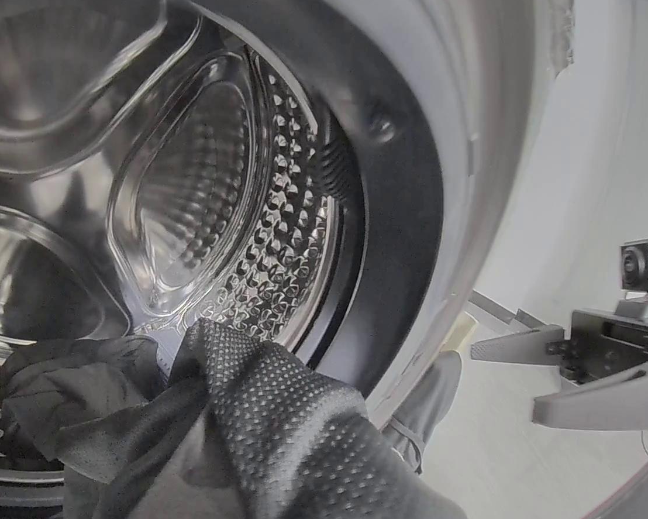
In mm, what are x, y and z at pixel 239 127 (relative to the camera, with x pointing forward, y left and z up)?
(368, 109, 176)

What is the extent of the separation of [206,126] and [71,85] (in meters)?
0.169

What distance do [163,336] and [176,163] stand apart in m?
0.236

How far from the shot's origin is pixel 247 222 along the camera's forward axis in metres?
0.425

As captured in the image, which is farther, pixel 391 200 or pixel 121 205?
pixel 121 205

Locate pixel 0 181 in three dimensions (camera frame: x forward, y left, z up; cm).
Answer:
(17.2, 29.3, 6.1)

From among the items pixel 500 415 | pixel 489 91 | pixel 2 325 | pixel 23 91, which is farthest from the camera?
pixel 500 415

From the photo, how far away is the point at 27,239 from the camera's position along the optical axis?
224 millimetres

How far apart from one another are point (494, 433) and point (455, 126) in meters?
1.215

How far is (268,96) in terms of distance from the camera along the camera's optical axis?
0.330 m

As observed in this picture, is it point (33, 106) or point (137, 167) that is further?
point (137, 167)

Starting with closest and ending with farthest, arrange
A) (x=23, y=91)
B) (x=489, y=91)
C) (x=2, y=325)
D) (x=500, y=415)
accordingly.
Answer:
1. (x=489, y=91)
2. (x=23, y=91)
3. (x=2, y=325)
4. (x=500, y=415)

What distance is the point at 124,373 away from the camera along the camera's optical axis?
0.904ft

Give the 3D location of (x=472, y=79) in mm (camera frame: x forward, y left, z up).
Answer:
(100, -59, 64)

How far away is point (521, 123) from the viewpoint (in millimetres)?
152

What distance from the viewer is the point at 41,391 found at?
7.03 inches

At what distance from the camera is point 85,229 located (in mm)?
259

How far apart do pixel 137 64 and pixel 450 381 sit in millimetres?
641

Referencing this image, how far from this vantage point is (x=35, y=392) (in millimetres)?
176

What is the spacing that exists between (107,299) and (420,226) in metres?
0.379

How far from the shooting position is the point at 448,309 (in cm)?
24.0

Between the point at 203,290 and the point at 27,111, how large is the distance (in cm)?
33.0

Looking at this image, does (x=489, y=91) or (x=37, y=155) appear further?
(x=37, y=155)
